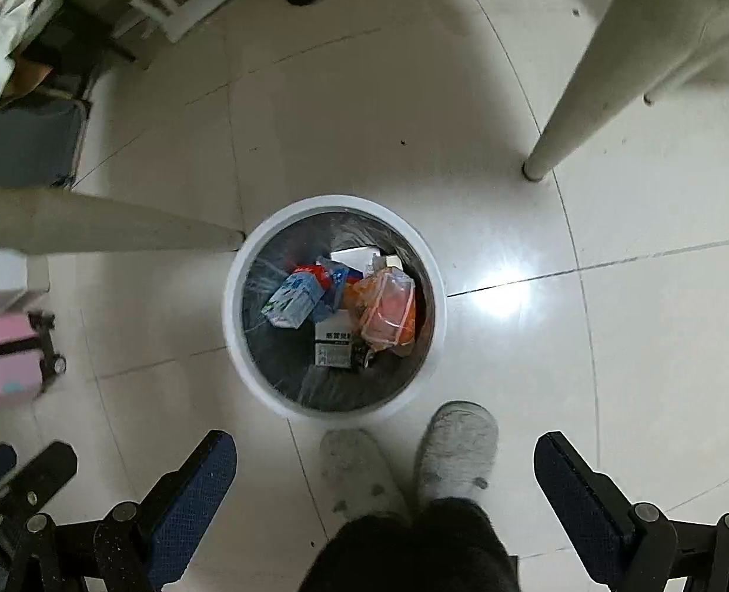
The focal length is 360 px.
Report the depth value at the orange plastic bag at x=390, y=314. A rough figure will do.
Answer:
0.45 m.
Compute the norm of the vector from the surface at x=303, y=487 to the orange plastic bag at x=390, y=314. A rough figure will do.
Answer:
0.45 m.
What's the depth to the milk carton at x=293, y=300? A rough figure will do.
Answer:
0.46 m.
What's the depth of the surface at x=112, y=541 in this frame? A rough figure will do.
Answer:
0.05 m.
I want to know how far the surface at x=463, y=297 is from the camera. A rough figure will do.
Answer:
0.57 m.
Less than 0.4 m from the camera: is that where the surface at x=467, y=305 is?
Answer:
No.
